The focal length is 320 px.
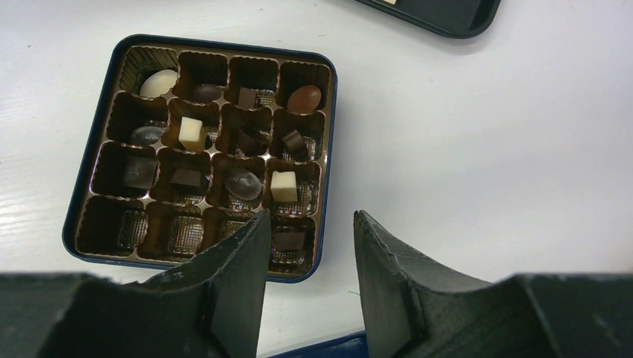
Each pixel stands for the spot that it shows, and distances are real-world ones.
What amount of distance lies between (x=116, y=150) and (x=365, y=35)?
0.261 m

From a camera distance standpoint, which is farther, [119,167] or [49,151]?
[49,151]

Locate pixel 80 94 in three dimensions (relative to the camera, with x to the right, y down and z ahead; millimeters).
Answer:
(-229, -84, 311)

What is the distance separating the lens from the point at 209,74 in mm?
292

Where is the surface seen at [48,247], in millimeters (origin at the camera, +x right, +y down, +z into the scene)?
(-231, 58, 278)

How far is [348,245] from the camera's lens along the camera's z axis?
0.288 m

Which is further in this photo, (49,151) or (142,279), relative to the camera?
(49,151)

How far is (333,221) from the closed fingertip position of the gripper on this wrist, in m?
0.146

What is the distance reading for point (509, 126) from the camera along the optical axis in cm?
32.0

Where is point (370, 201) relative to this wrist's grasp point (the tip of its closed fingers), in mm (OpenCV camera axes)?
(53, 3, 149)

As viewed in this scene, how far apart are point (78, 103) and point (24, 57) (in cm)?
7.8

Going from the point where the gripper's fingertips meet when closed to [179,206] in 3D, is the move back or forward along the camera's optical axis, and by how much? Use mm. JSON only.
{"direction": "forward", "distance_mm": 103}

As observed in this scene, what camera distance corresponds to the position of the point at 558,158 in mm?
314

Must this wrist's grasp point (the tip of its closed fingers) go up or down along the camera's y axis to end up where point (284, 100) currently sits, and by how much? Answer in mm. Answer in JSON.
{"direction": "up", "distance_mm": 90}

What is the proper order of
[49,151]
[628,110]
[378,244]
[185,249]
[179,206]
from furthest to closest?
1. [628,110]
2. [49,151]
3. [185,249]
4. [179,206]
5. [378,244]

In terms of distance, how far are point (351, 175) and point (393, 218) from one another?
55mm

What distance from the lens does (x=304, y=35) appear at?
1.100 feet

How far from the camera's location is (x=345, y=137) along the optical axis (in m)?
0.312

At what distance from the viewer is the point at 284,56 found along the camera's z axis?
0.883ft

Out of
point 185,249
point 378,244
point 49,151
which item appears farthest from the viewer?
point 49,151

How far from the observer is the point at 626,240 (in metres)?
0.298

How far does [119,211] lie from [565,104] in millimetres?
437

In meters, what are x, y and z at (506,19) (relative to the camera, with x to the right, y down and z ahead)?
(0.209, -0.175, 0.349)

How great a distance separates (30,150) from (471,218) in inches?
16.29

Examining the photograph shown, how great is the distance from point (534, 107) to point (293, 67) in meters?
0.248

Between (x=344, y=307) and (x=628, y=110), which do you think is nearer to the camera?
(x=344, y=307)

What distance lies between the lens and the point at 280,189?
26.0 centimetres
